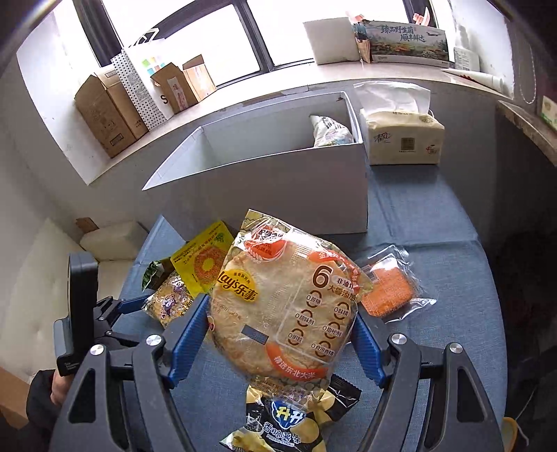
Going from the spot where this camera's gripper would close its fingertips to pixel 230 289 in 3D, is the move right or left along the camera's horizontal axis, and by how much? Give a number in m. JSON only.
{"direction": "left", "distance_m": 0.023}

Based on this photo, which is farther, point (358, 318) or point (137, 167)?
point (137, 167)

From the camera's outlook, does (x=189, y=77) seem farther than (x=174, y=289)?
Yes

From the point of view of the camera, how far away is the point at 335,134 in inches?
9.77

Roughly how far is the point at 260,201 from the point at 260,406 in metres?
0.206

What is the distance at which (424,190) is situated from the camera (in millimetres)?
251

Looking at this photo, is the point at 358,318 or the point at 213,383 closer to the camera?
the point at 358,318

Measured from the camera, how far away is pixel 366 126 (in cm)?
27.9

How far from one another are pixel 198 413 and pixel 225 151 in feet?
1.458

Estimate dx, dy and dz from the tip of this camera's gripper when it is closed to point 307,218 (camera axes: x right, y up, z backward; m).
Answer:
(0.036, 0.062, -0.115)

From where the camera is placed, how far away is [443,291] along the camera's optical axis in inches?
6.53

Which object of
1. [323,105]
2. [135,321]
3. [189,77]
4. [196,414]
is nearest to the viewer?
[196,414]

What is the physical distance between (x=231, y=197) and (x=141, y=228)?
2.438ft

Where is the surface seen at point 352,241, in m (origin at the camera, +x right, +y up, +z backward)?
(0.093, 0.000, -0.243)

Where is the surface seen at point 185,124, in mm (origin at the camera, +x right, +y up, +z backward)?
(-213, 277, -426)

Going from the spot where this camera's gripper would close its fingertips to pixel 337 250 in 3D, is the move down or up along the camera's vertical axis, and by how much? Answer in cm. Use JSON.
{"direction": "up", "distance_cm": 3.2}

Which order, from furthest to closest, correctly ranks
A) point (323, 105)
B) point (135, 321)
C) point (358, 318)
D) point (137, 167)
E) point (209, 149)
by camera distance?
1. point (137, 167)
2. point (209, 149)
3. point (323, 105)
4. point (135, 321)
5. point (358, 318)

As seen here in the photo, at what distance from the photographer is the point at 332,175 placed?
190 mm

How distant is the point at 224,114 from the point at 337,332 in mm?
468

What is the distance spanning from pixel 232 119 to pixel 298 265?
14.08 inches

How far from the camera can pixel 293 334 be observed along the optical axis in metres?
0.088

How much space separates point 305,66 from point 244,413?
0.892 m

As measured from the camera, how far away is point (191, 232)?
0.315m

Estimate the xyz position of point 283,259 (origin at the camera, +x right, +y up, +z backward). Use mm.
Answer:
(4, -9, -103)

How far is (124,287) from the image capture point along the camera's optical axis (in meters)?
0.325

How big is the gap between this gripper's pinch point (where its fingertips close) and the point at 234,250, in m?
0.042

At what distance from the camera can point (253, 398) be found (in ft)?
0.485
